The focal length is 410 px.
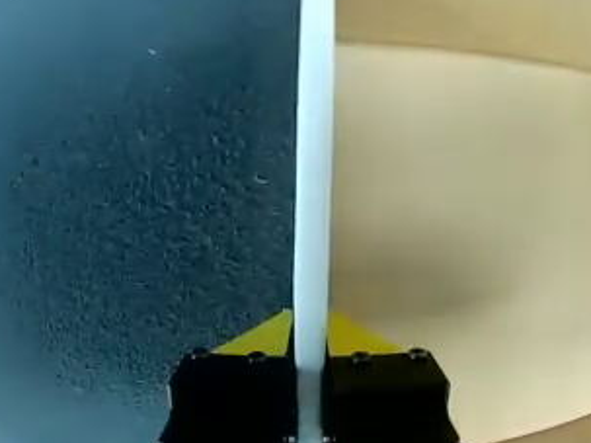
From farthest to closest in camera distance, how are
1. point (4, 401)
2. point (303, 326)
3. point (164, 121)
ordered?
point (4, 401)
point (164, 121)
point (303, 326)

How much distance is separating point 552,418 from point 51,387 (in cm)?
19.0

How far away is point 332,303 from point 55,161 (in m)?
0.093

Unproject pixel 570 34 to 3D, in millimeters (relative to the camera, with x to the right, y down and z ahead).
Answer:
(87, -56, 98)

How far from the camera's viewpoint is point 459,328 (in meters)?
0.117

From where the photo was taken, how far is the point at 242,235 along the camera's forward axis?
112mm

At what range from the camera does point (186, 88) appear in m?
0.105

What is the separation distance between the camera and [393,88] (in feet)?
0.343

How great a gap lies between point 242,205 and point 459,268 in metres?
0.065

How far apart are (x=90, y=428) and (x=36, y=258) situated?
0.221 feet

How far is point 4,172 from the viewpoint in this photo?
0.361ft

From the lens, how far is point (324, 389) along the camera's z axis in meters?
0.084

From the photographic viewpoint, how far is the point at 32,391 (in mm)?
126

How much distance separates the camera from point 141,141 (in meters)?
0.107

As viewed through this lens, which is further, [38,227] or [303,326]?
[38,227]

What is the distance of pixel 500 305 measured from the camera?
0.116m

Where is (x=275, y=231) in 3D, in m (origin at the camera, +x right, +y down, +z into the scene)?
(-0.005, 0.003, 0.111)

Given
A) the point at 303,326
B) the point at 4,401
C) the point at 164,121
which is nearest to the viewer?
the point at 303,326

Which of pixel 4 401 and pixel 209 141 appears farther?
pixel 4 401

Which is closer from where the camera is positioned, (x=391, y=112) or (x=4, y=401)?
(x=391, y=112)

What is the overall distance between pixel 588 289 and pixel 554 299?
0.015 m

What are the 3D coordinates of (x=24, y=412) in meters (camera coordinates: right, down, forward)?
(-0.110, 0.082, 0.128)

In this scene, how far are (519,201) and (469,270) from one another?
0.026 m
